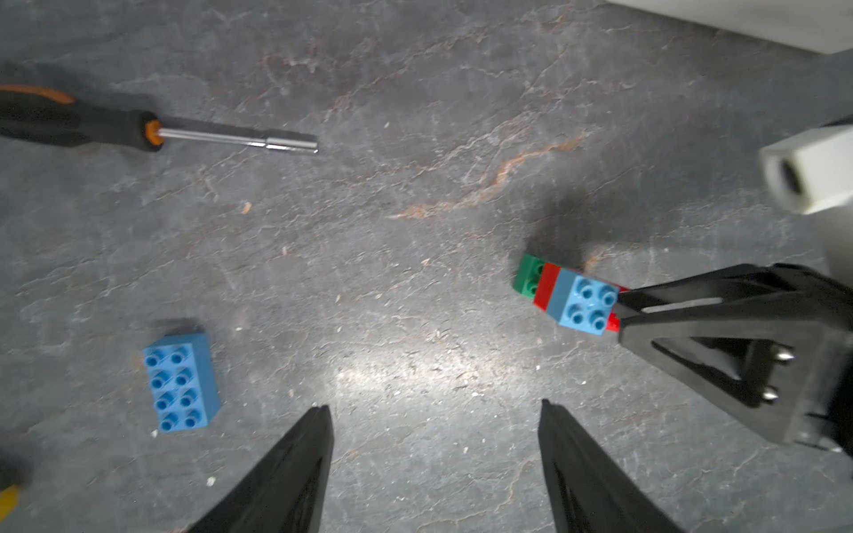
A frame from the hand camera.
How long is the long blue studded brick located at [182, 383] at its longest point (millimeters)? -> 66
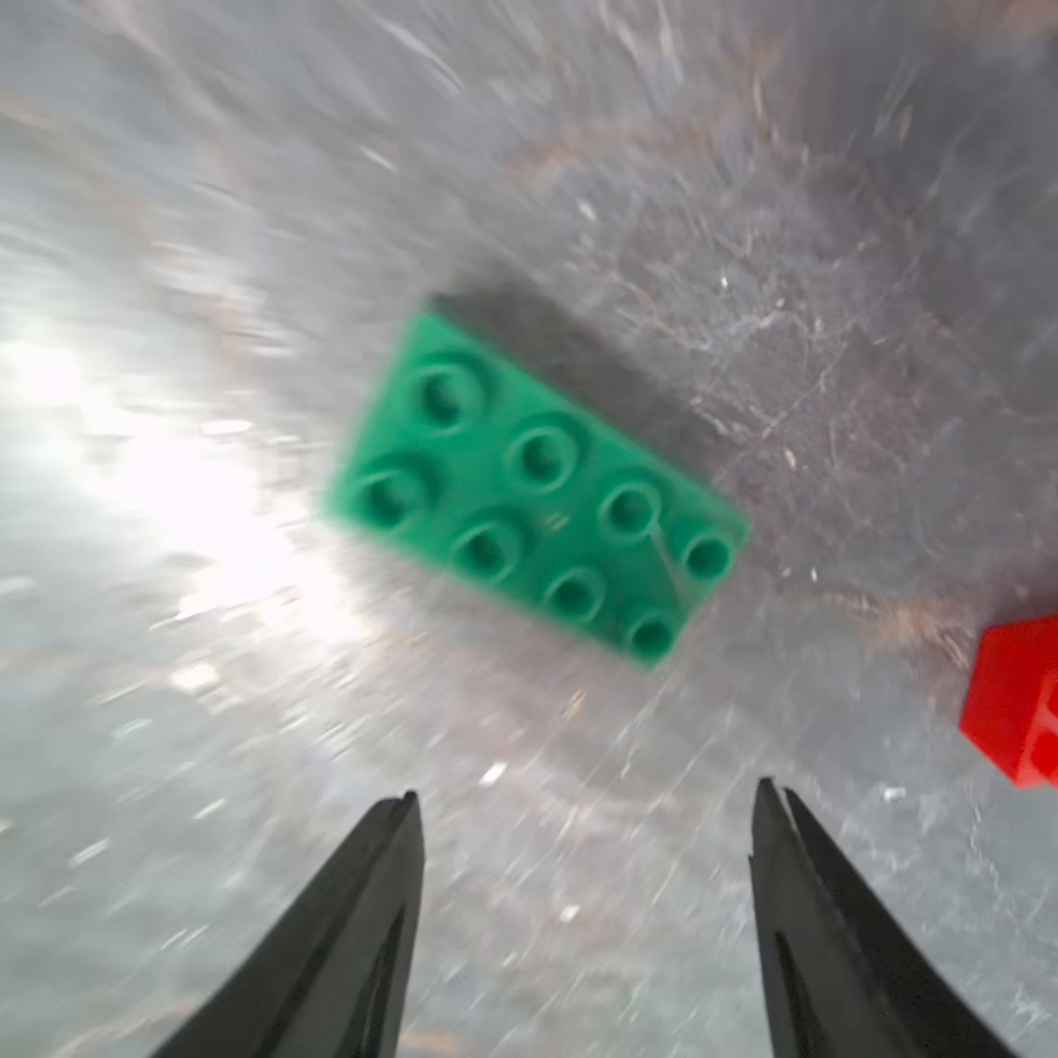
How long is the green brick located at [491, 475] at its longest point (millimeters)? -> 62
